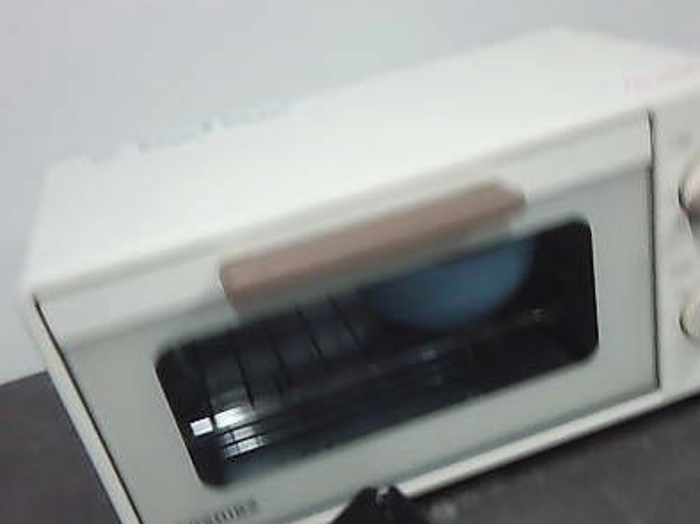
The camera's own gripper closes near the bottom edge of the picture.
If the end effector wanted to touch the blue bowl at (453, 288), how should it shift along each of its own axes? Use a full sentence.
The hand-frame displacement from the fingertips to the blue bowl at (453, 288) is 37mm to the right, 40mm down and 274mm forward.
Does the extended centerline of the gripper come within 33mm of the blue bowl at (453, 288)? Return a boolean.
False
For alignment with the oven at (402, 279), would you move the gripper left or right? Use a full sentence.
The side of the gripper that the oven at (402, 279) is on is the right.
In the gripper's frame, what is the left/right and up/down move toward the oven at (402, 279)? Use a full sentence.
To center the oven at (402, 279) on the tool axis, the gripper moves 11mm to the right and 32mm down.
